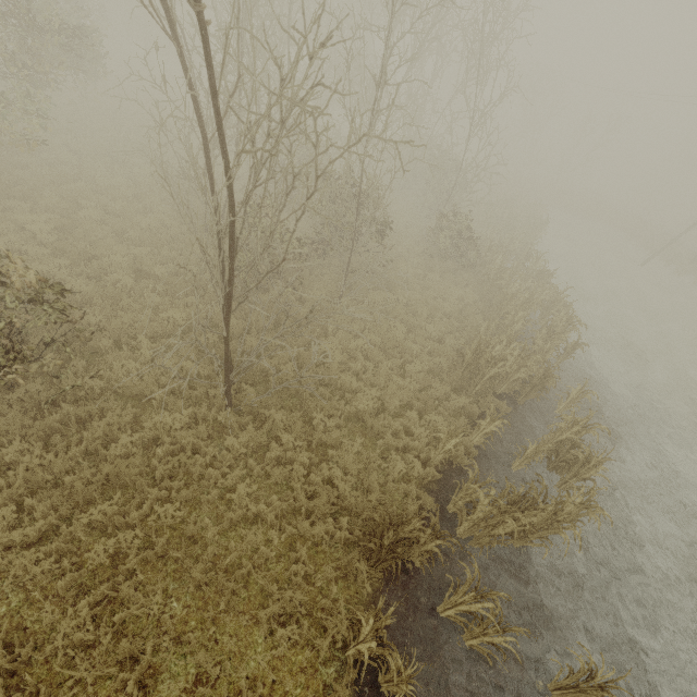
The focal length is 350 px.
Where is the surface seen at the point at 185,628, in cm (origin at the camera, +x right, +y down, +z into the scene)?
(-239, 411, 511)

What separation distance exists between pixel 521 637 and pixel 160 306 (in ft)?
36.4

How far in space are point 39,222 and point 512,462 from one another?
15.3m

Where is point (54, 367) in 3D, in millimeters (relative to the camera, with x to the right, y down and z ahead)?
(-6205, 403, 7367)

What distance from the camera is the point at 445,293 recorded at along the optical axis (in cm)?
1488

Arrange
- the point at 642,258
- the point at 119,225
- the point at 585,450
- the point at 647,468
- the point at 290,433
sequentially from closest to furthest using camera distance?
the point at 290,433 → the point at 585,450 → the point at 647,468 → the point at 119,225 → the point at 642,258

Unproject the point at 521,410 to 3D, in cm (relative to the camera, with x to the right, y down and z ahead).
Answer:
(538, 192, 1087)

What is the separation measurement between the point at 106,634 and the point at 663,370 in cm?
2097

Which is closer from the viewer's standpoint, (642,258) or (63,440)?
(63,440)

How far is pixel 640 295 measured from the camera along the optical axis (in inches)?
915

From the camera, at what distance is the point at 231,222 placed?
527cm

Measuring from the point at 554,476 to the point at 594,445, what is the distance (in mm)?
2423

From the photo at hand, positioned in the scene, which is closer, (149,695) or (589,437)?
(149,695)

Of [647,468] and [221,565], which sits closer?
[221,565]

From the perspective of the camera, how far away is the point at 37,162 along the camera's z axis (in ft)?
45.9

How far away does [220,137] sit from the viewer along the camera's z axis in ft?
14.8

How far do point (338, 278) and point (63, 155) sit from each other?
43.1 ft

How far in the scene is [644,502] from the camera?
31.1 ft

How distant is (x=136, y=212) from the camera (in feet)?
43.7

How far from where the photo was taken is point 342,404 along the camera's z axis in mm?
8695

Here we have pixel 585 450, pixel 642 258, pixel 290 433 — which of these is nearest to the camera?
pixel 290 433
